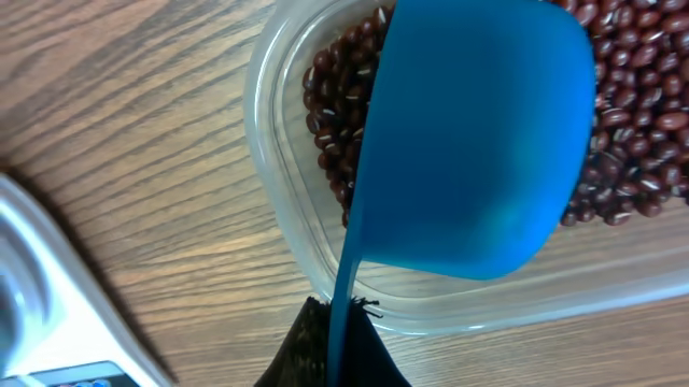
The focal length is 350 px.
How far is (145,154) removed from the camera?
17.9cm

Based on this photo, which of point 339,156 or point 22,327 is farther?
point 22,327

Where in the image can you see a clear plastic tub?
(269,172)

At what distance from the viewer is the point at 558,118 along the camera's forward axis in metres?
0.099

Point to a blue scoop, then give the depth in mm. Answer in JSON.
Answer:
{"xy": [474, 140], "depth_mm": 99}

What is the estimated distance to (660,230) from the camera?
17.5 centimetres

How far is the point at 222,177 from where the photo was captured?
181 millimetres

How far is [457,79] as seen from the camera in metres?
0.100

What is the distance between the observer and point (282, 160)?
0.175m

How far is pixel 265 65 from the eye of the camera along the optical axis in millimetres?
156

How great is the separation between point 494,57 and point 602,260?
0.148m

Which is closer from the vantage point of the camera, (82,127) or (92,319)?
(82,127)

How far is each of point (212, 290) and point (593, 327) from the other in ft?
0.746

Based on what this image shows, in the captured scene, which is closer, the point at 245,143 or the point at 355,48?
the point at 355,48

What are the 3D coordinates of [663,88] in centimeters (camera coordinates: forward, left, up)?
(11.1, -10.4, 3.3)

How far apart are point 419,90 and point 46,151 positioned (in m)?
0.196

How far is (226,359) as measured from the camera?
236 mm

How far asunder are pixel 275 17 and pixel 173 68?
0.053 m

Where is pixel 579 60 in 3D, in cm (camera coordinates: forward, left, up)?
(10.2, -7.0, 3.9)
